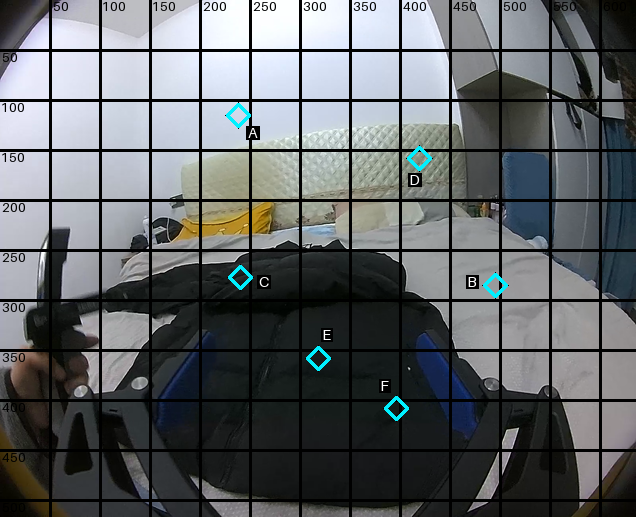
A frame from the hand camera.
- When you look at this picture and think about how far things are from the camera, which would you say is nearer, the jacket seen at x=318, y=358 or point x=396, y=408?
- point x=396, y=408
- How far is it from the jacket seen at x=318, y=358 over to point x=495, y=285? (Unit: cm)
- approx. 45.7 cm
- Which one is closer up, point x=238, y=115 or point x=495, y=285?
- point x=495, y=285
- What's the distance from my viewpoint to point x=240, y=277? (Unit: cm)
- approx. 47.2 cm
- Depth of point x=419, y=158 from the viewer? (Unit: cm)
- approx. 113.9 cm
